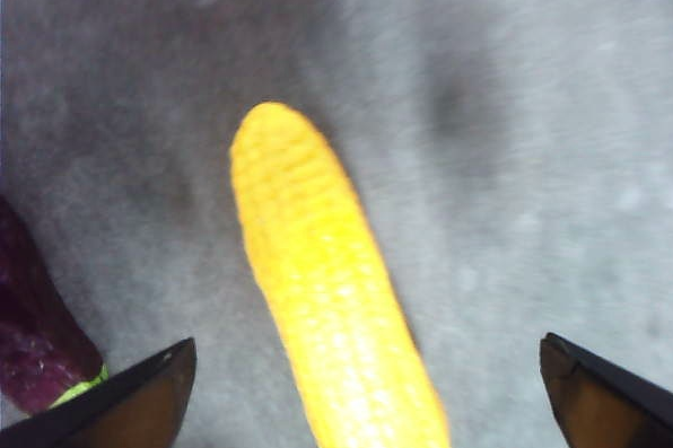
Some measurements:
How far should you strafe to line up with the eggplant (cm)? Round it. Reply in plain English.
9 centimeters to the left or so.

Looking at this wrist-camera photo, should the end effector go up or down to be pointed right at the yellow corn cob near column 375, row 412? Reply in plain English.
The gripper should go down.

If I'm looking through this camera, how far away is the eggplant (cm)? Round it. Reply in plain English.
It's roughly 14 centimeters from the lens.

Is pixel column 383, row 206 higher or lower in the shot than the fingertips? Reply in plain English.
Pixel column 383, row 206 is higher in the shot.

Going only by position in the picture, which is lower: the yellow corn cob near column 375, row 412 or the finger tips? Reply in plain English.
In the picture, the yellow corn cob near column 375, row 412 appears lower than the finger tips.

